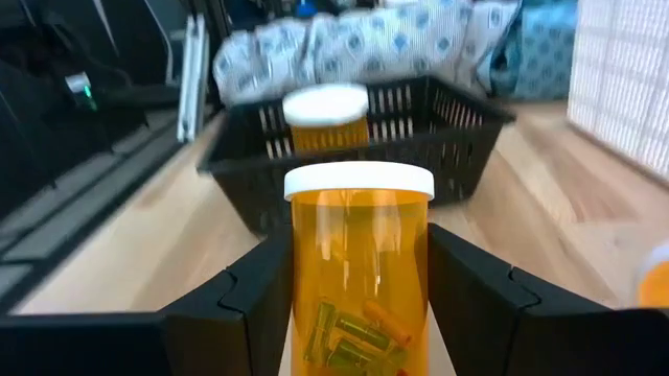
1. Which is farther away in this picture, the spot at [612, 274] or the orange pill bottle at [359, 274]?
the spot at [612, 274]
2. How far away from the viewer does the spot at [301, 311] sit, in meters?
0.090 meters
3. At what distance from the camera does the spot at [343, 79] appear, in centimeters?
30.1 centimeters
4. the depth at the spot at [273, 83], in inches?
11.3 inches
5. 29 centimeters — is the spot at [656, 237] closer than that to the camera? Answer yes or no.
yes
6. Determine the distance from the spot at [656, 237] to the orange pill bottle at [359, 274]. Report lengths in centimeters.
16.6 centimeters
